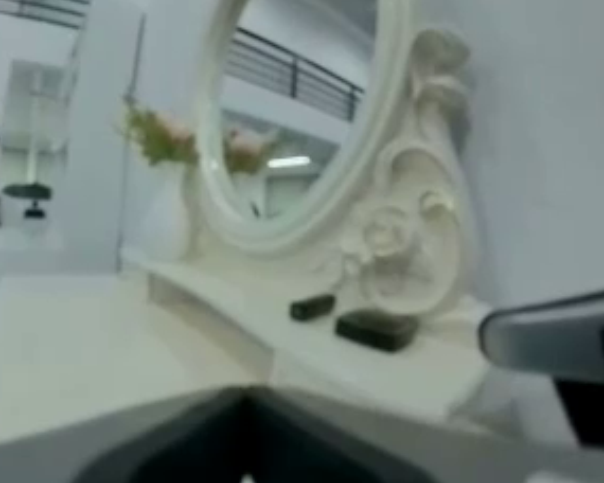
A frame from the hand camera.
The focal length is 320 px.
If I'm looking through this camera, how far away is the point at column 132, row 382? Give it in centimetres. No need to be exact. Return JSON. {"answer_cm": 31}
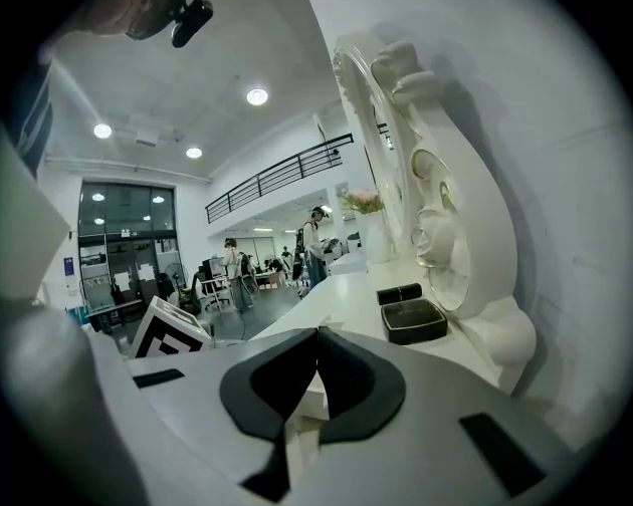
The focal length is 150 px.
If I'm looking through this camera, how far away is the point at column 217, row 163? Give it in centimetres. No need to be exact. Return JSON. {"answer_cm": 459}
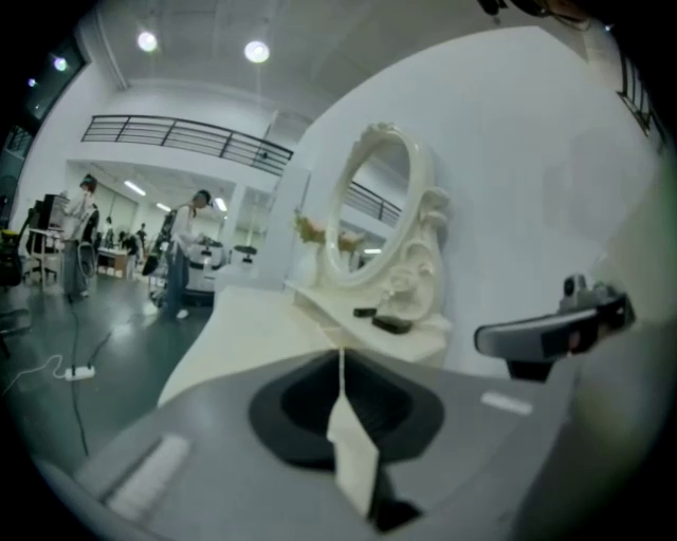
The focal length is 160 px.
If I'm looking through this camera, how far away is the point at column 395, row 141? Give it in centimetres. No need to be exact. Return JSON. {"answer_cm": 47}
